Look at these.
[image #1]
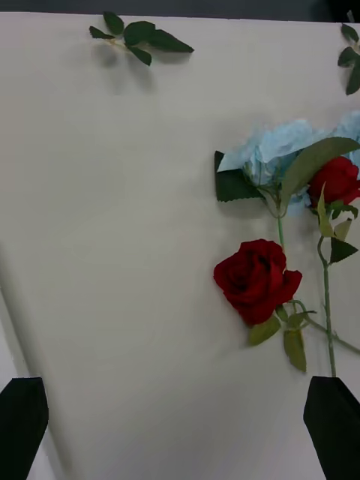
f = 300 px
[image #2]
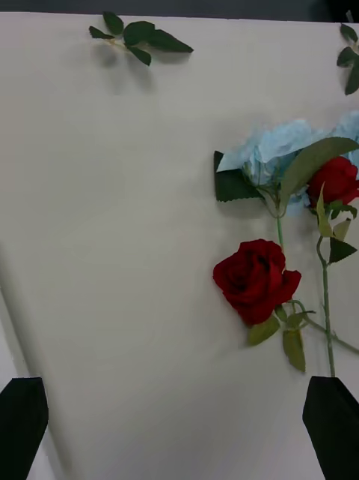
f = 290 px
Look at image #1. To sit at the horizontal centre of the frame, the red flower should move left.
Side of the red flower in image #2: right.
